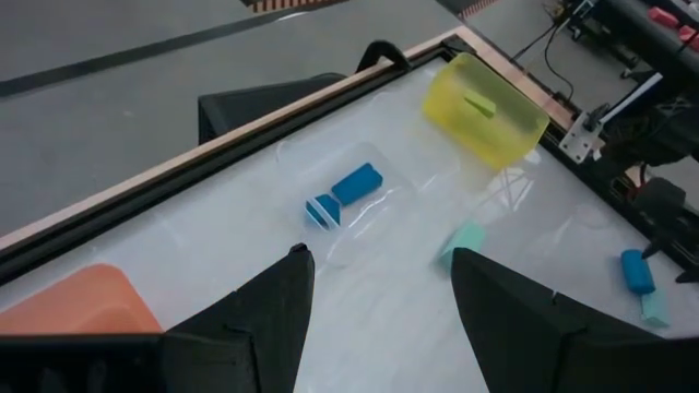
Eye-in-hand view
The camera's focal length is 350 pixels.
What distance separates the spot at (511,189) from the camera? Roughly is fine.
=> 55 centimetres or so.
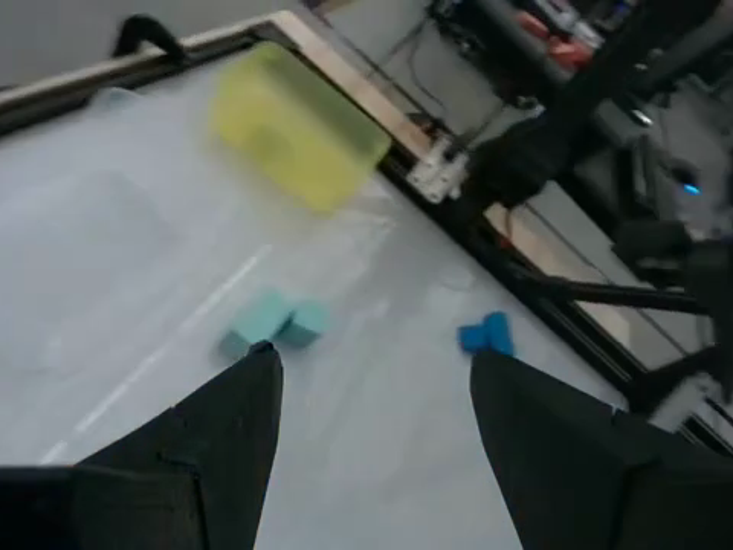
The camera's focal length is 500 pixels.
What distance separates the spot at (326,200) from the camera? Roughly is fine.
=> 55 centimetres or so.
